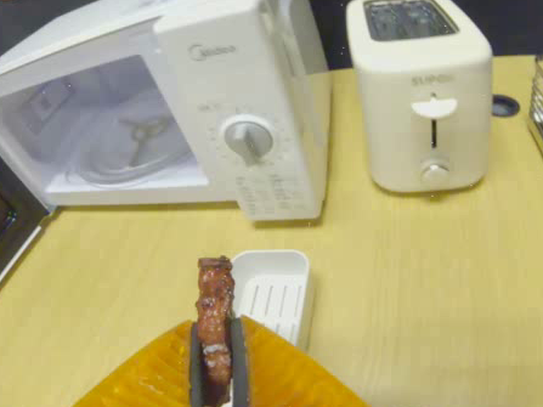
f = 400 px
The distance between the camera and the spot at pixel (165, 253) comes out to 42.7 cm.
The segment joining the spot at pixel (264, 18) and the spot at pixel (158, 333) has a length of 32.6 cm.
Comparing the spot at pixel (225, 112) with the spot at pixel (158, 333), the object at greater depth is the spot at pixel (158, 333).
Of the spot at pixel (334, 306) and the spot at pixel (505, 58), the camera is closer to the spot at pixel (334, 306).
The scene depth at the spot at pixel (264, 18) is 24.4 cm.
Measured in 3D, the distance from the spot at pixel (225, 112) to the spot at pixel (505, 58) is 56.9 cm.
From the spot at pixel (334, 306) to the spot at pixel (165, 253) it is 20.3 cm.
